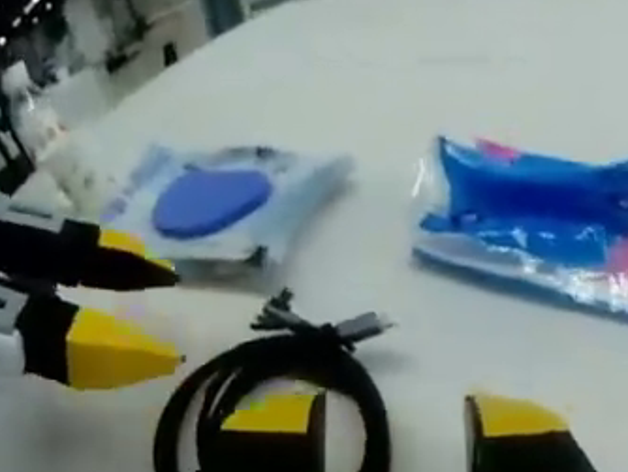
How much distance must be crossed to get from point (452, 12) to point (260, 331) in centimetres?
60.7

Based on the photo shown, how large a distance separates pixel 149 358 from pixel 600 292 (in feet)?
0.64

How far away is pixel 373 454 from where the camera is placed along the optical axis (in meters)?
0.13

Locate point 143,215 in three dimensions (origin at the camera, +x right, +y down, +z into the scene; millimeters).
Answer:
(-146, -16, 320)

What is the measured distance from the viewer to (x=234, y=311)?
218 millimetres

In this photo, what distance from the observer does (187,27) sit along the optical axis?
4.41 meters

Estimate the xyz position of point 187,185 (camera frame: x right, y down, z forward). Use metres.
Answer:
(-0.108, -0.041, 0.325)

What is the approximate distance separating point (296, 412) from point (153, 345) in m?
0.07

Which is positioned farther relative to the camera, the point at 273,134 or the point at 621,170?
the point at 273,134

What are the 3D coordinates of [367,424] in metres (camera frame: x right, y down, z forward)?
(0.018, 0.073, 0.142)

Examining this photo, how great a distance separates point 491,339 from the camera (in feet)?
0.51

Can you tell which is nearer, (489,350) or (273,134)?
(489,350)

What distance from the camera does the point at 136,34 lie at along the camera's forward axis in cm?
469.3

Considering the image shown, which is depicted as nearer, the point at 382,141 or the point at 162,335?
the point at 162,335

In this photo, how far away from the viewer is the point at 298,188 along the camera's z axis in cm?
26.8

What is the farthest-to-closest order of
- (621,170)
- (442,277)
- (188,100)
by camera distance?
(188,100) → (442,277) → (621,170)

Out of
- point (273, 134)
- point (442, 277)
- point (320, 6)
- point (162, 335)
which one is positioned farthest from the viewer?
point (320, 6)

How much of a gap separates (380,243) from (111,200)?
29.2cm

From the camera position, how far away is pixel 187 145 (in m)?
0.42

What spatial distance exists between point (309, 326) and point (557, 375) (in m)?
0.11

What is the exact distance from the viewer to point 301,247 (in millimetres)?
239

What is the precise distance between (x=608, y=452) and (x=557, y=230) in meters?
0.11

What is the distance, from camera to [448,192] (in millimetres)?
199
